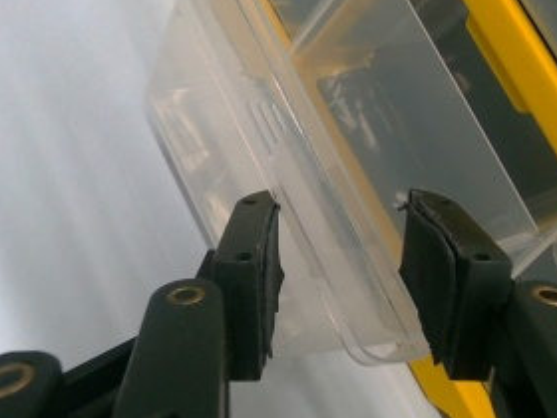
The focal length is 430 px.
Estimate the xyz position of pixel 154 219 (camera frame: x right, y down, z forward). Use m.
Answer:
(-0.050, 0.005, 0.180)

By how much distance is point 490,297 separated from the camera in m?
0.071

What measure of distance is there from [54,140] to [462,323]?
0.162m

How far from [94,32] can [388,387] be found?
0.695ft

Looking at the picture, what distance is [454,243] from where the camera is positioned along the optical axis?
77 millimetres

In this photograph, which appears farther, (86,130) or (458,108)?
(86,130)

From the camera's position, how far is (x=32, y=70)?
18.0 centimetres

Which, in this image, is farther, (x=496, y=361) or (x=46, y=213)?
(x=46, y=213)

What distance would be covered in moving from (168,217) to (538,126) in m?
0.145

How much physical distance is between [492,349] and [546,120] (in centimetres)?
9.8

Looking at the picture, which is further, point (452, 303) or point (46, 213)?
point (46, 213)

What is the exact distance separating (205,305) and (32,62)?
6.33 inches

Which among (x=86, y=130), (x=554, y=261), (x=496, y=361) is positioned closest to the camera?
(x=496, y=361)

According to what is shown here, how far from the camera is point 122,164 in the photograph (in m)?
0.182

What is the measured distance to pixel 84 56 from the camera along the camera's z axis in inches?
7.58

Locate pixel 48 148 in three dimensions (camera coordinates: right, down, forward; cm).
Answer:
(-8.7, -2.3, 17.1)

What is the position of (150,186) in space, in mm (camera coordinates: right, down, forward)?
(-53, -9, 184)

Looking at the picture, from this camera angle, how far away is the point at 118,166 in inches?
7.13

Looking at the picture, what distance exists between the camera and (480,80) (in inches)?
6.28

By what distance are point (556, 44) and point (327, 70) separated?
90 mm

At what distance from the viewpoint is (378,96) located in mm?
177

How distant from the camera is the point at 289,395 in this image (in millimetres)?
178

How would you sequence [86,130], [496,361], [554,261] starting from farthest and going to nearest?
[86,130] > [554,261] > [496,361]
